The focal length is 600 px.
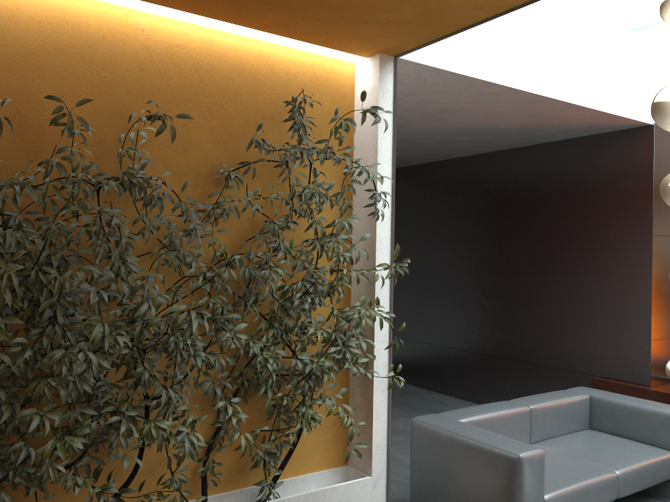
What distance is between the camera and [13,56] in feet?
9.02

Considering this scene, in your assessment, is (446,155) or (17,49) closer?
(17,49)

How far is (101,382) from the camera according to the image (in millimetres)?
2678

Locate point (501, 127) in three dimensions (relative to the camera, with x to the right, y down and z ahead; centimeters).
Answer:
(159, -118, 571)

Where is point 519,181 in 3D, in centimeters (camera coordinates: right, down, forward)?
(207, -78, 667)

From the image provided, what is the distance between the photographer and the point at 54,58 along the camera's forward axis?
2.85 metres

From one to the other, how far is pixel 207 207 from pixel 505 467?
220cm

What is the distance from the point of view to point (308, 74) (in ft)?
12.0

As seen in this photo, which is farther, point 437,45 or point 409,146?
point 409,146

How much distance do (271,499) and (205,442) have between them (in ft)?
1.62

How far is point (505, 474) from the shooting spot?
336cm

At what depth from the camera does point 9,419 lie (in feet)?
8.56

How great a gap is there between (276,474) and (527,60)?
3.40 m

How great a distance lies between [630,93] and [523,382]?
3.18 meters

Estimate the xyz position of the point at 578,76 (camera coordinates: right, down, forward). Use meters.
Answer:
(1.96, -1.40, 4.81)

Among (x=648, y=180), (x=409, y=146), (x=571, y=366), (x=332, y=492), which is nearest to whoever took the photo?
(x=332, y=492)

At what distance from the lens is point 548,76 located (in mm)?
4591

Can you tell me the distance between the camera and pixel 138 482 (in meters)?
3.08

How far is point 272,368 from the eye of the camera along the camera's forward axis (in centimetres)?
323

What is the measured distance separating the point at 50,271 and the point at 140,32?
1.36 m

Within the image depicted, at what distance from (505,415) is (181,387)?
7.91ft

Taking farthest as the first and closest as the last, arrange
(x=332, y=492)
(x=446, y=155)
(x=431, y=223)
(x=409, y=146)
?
(x=431, y=223) → (x=446, y=155) → (x=409, y=146) → (x=332, y=492)

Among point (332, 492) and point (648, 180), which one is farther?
point (648, 180)
